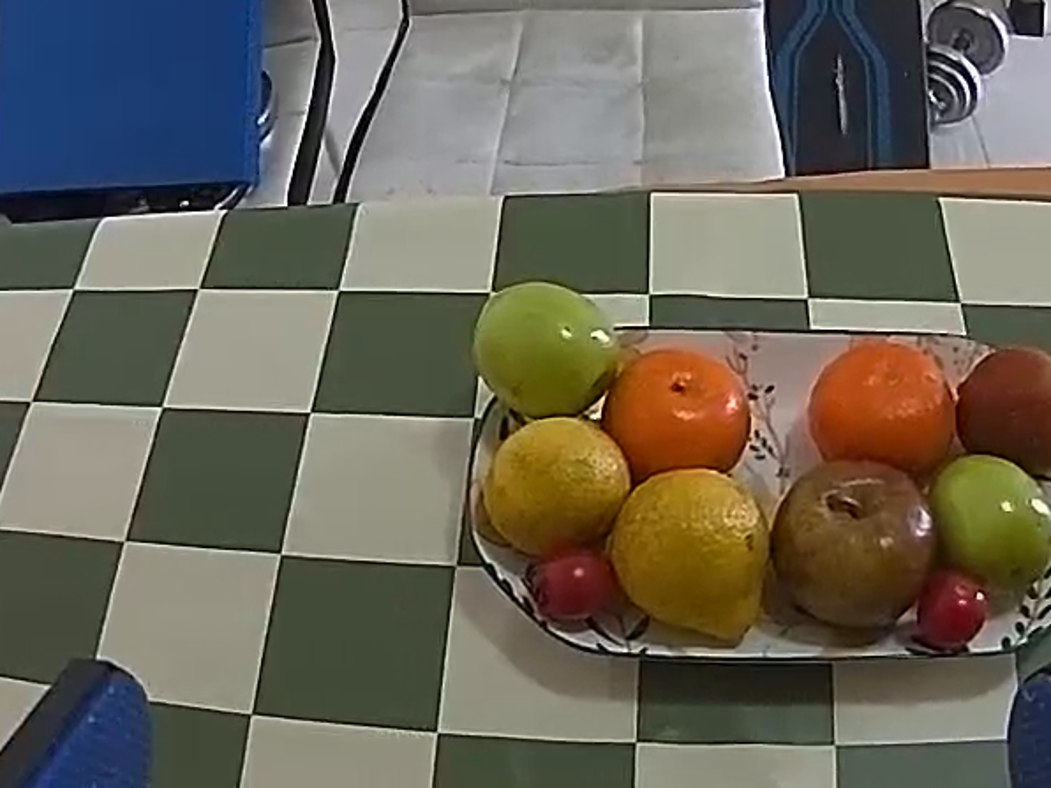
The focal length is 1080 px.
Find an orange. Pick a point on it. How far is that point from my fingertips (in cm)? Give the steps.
Where the fingertips would meet: at (571, 638), depth ≈ 13.1 cm
Orange: at (884, 404), depth ≈ 43.5 cm
Forward = object depth - fingertip depth = 43.5 - 13.1 = 30.4 cm
Right of the fingertips ≈ 12.9 cm
Down from the fingertips ≈ -1.5 cm
Total distance = √(forward² + right² + down²) = √(30.4² + 12.9² + (-1.5)²) = 33.1 cm
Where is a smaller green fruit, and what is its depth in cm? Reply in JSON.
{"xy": [991, 515], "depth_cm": 40.0}
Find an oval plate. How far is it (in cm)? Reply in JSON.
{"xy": [776, 364], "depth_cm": 49.2}
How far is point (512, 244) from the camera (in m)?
0.57
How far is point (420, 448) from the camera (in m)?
0.50
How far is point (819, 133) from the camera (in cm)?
149.4
